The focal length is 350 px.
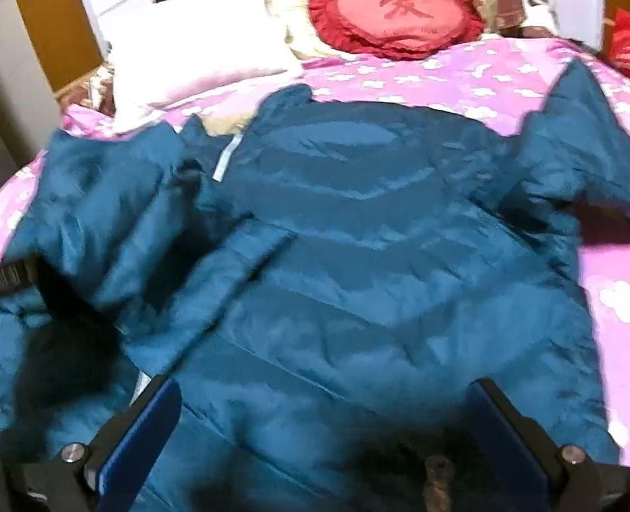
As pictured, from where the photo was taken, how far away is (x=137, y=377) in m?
0.19

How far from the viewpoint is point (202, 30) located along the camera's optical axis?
62.0 centimetres

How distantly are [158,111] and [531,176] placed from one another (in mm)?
704

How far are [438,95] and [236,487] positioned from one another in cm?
51.8

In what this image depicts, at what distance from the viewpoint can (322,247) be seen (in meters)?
0.23

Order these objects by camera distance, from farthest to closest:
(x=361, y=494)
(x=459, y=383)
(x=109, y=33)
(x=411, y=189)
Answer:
(x=109, y=33), (x=411, y=189), (x=459, y=383), (x=361, y=494)

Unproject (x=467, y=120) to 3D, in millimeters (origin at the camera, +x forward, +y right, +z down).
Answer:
(312, 157, -144)

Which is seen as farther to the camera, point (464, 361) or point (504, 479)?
point (464, 361)

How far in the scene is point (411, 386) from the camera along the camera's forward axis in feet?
0.49

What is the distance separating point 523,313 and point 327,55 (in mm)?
842

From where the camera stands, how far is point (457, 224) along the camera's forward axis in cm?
21.5

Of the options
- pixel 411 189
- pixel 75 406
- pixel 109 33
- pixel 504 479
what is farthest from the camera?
pixel 109 33

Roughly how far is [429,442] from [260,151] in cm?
31.1

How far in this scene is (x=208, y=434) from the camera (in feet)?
0.49

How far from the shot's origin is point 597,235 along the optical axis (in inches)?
8.66

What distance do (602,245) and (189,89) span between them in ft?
2.43

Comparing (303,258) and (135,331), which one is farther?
(303,258)

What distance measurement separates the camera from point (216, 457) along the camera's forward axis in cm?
13.9

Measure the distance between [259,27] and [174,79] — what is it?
0.740 feet

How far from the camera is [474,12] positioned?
2.270ft

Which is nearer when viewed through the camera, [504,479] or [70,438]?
[504,479]

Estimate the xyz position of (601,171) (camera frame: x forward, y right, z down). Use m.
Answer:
(0.158, 0.182, -0.058)

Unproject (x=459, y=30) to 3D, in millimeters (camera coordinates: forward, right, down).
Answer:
(690, 367, -591)
